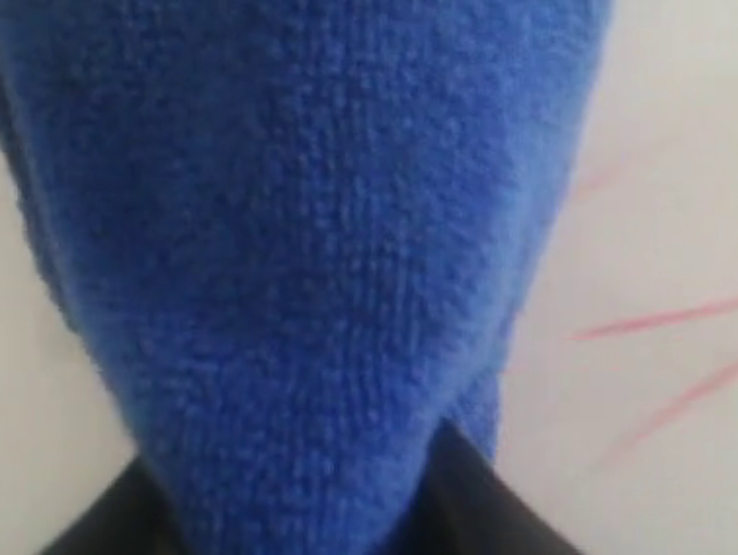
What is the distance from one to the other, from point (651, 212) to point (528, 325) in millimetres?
22

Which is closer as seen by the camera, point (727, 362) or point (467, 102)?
point (467, 102)

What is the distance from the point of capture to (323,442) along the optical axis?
3.55 inches

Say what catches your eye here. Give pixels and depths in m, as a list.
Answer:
- blue cloth [291, 192]: 0.087 m

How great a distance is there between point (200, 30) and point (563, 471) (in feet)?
0.281

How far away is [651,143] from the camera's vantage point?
0.130 meters

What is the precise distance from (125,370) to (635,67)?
0.078 m

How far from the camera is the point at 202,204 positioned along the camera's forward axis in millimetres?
89

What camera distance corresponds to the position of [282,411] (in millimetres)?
90

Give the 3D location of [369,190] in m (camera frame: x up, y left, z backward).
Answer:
(0.008, 0.000, -0.089)

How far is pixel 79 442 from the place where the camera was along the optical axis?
0.469 ft

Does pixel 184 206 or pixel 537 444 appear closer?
pixel 184 206

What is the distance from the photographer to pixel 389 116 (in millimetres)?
88

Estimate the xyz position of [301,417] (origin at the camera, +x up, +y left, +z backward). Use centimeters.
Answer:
(-1.3, 0.6, -9.0)

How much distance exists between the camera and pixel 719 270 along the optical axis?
0.133 metres

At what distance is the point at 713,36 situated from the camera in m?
0.127

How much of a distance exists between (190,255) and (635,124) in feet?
0.223
